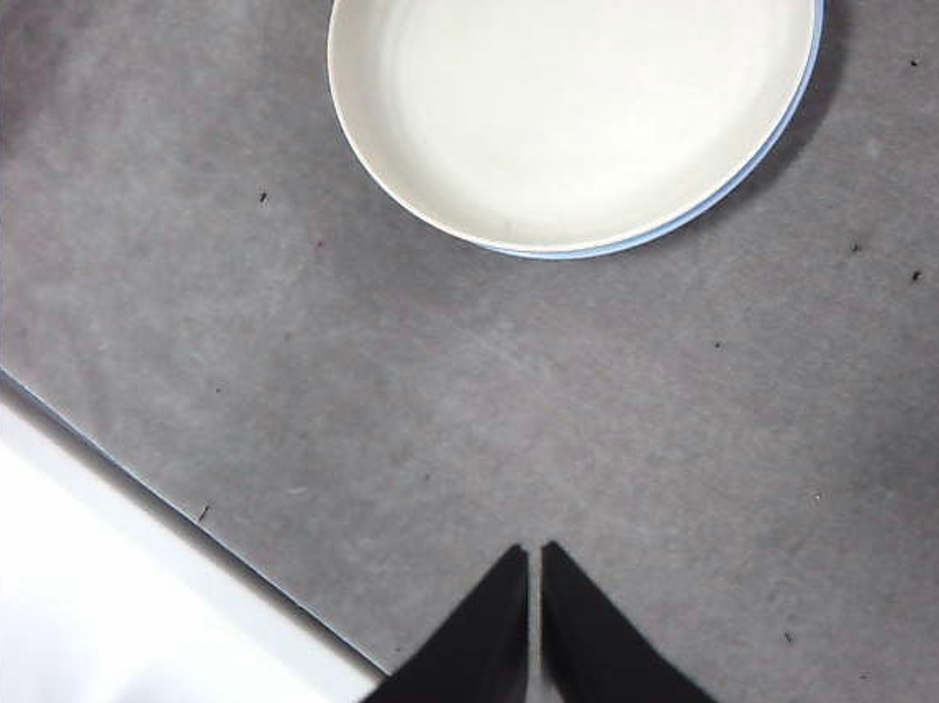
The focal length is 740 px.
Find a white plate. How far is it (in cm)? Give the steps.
Pixel: (577, 115)
Edge pixels: (343, 130), (784, 130)
Size in the image = 784 - 343 = 441 px
True size ≈ 18.9 cm
Depth = focal length * true size / size in the image = 740 * 18.9 / 441 = 31.7 cm
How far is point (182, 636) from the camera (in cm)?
35.0
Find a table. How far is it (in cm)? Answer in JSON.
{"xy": [780, 459], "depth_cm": 29.2}
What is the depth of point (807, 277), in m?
0.299
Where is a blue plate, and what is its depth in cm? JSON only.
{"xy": [649, 123], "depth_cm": 31.9}
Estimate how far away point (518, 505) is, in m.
0.318
